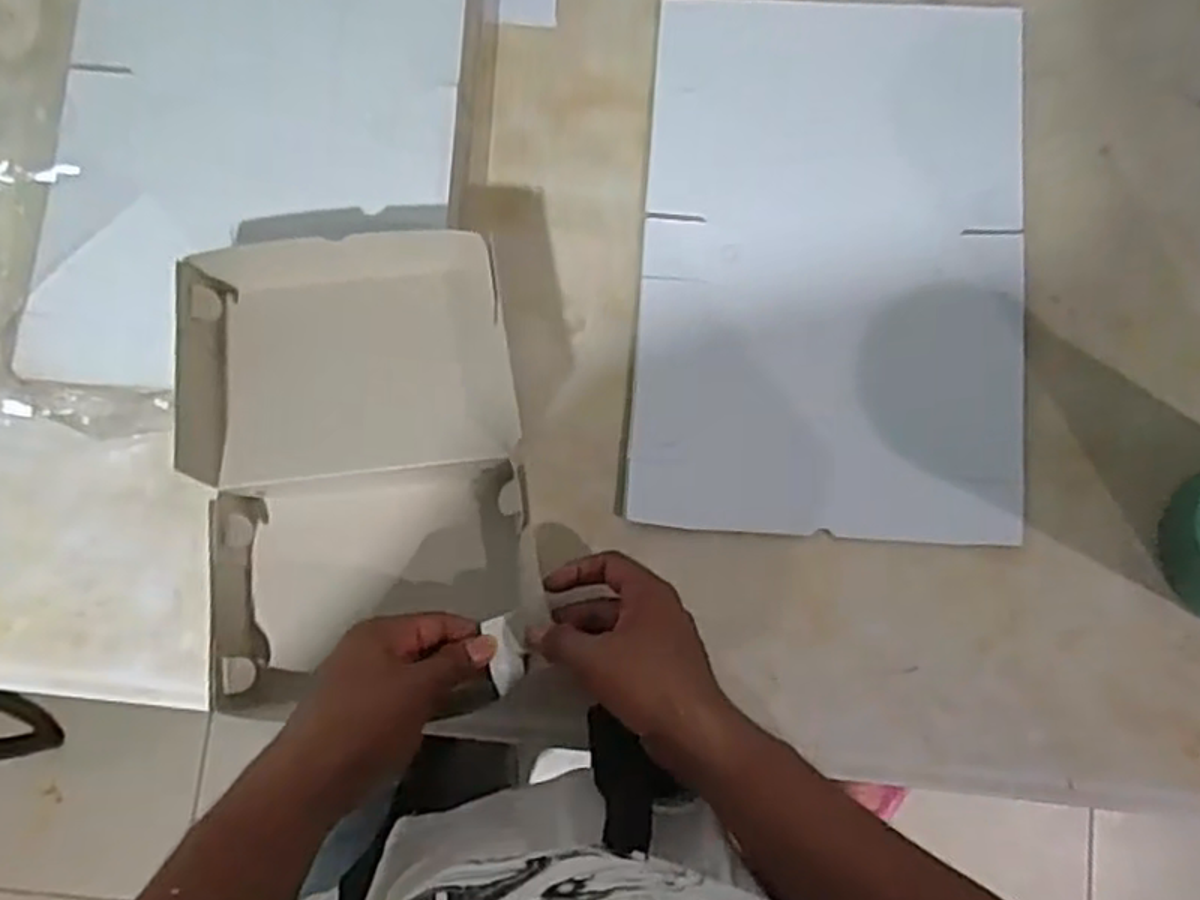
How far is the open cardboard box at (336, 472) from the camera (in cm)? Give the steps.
Edges: (263, 241), (263, 716)
Actual span ≈ 27.3 cm
Span in pixels = 716 - 241 = 475 px
Focal length ≈ 900 px
Distance = focal length · actual span / span in pixels = 900 · 27.3 / 475 = 51.7 cm
